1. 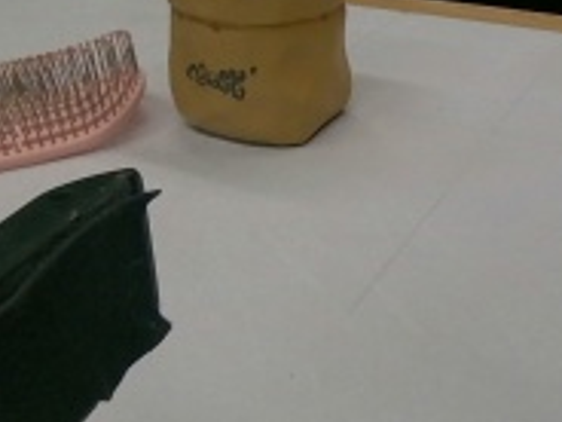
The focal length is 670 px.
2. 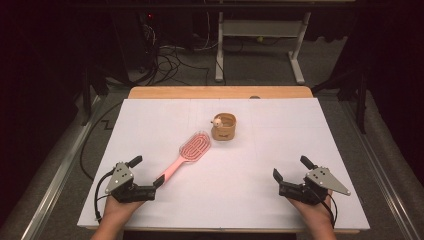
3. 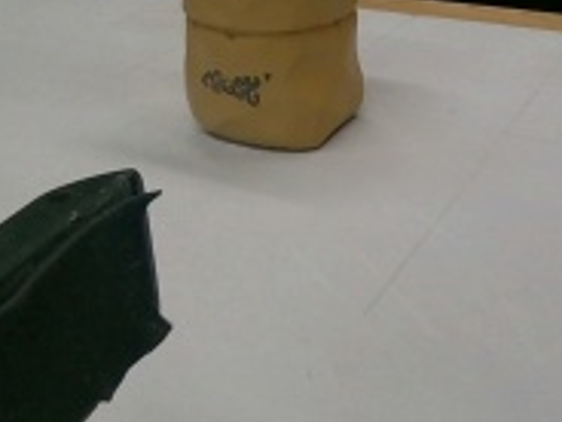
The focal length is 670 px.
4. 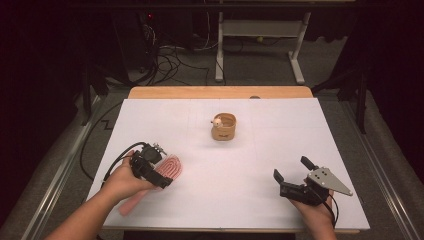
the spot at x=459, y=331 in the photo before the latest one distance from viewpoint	204 mm
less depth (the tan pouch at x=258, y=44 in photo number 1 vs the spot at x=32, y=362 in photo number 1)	the spot at x=32, y=362 in photo number 1
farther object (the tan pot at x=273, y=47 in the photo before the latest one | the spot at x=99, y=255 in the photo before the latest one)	the tan pot at x=273, y=47 in the photo before the latest one
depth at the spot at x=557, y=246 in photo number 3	229 mm
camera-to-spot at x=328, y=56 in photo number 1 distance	299 mm
